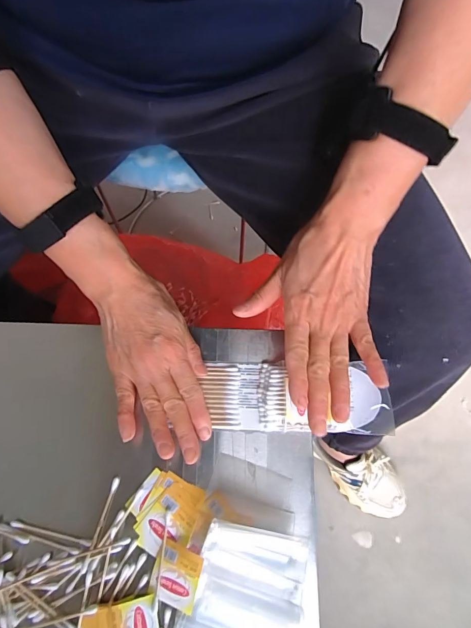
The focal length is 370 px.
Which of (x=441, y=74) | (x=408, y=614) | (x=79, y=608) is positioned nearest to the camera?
(x=441, y=74)

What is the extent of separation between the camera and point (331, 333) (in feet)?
1.00

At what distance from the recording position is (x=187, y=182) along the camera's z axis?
0.47m

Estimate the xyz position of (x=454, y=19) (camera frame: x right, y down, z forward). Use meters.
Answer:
(0.131, -0.176, 0.228)

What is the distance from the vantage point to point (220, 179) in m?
0.41

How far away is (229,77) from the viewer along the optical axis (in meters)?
0.33

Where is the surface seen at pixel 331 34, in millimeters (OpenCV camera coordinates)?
(86, -253, 341)

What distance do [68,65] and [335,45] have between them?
241 millimetres

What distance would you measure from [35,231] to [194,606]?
31.3cm

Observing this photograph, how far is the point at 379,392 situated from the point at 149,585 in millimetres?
249

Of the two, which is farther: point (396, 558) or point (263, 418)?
point (396, 558)

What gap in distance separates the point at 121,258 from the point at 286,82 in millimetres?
225

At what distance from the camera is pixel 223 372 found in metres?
0.35

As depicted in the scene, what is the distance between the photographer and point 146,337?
316 millimetres

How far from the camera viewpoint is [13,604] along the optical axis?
0.28m

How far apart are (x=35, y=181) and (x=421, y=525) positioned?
2.797ft

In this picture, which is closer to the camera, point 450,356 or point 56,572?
point 56,572

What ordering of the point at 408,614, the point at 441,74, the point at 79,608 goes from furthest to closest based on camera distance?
the point at 408,614
the point at 79,608
the point at 441,74

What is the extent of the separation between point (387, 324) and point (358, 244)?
0.349ft

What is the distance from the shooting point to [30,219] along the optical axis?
0.28 metres

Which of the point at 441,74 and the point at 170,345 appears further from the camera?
the point at 170,345

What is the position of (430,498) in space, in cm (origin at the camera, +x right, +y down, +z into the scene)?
(38.7, 36.8, 74.1)

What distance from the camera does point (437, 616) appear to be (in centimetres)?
67.2
